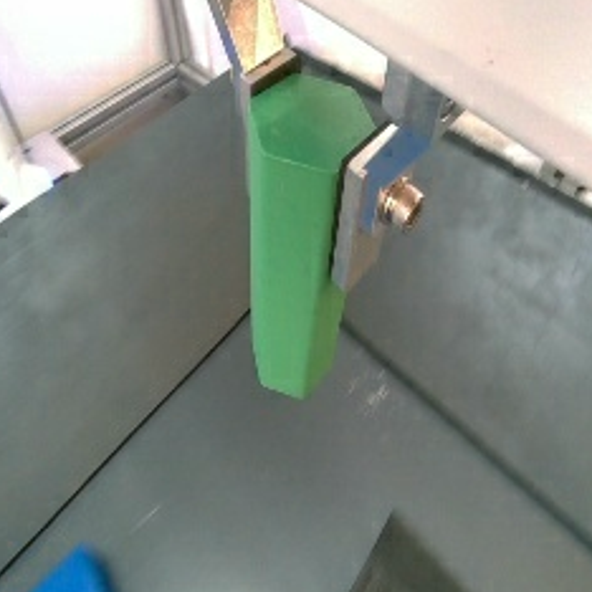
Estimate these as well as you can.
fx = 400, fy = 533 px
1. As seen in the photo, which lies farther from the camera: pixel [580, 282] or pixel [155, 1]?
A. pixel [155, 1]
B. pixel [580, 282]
A. pixel [155, 1]
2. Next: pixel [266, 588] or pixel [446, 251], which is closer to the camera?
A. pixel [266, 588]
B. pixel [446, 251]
A. pixel [266, 588]
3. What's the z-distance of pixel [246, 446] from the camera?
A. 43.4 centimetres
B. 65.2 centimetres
A. 43.4 centimetres
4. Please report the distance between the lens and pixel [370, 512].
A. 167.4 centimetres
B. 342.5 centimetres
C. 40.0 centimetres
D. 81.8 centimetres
C. 40.0 centimetres
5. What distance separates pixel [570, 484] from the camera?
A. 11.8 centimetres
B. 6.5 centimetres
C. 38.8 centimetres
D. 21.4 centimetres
C. 38.8 centimetres
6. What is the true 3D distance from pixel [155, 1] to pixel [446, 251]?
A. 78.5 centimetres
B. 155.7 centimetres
A. 78.5 centimetres
